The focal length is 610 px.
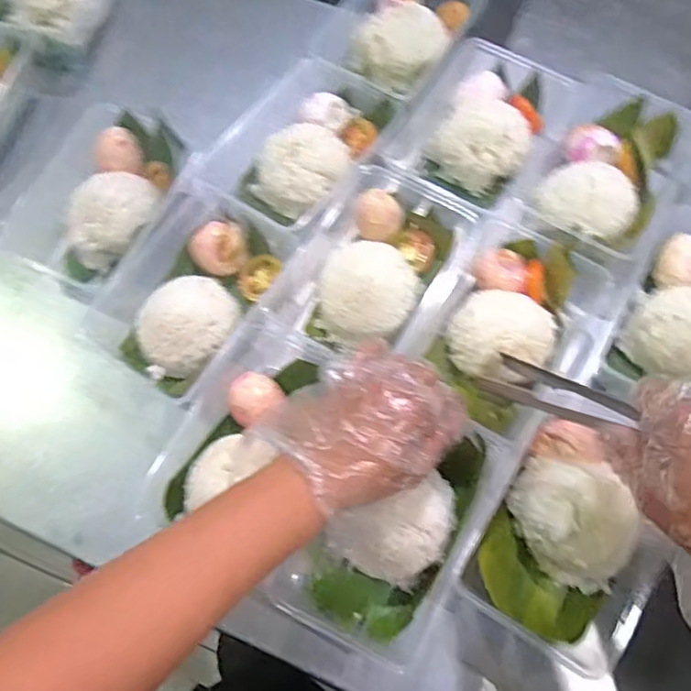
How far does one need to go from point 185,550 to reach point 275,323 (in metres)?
0.243

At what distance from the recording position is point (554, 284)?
19.88 inches

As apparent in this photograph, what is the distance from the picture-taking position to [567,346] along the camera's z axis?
48.7cm

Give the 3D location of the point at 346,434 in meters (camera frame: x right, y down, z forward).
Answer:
(0.001, 0.054, 0.370)

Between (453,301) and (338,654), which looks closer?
(338,654)

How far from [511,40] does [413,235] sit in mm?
350

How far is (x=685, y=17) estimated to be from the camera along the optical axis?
73.3 cm

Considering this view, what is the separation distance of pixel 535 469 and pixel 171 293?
0.313 metres

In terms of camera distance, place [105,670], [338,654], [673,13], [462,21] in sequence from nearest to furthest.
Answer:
[105,670], [338,654], [462,21], [673,13]

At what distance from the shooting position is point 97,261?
1.804 ft

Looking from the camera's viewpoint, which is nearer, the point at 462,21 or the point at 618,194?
the point at 618,194

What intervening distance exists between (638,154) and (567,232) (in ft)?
0.434

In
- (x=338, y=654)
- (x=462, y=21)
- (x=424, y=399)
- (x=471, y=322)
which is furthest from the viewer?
(x=462, y=21)

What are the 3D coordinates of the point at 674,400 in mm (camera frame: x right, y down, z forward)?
(167, 28, 310)

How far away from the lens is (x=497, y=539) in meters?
0.454

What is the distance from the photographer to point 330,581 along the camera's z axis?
1.440ft

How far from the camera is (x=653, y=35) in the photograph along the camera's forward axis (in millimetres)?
724

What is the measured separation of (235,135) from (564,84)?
1.011ft

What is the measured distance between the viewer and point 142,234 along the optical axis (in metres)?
0.507

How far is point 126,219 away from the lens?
53.8 centimetres

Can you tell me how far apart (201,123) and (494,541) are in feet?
1.613

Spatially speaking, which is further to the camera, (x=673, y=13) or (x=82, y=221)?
(x=673, y=13)

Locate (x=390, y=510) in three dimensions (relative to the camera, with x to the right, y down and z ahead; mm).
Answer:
(31, 113, 419)
